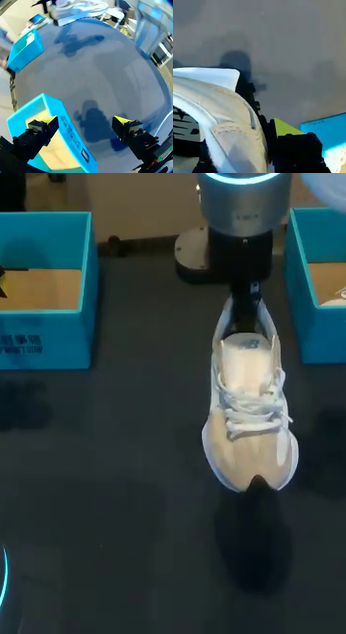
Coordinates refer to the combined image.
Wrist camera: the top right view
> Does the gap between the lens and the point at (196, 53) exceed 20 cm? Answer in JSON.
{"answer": true}
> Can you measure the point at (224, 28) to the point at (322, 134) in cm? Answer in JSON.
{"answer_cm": 34.2}
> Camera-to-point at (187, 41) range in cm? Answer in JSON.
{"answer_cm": 31.8}
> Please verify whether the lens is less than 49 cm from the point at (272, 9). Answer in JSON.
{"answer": true}
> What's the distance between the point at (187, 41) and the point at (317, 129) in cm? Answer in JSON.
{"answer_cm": 38.6}
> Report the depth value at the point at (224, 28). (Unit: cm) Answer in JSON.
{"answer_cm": 32.4}
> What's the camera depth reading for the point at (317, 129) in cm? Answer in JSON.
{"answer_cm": 36.8}
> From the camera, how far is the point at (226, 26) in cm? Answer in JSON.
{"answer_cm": 32.3}
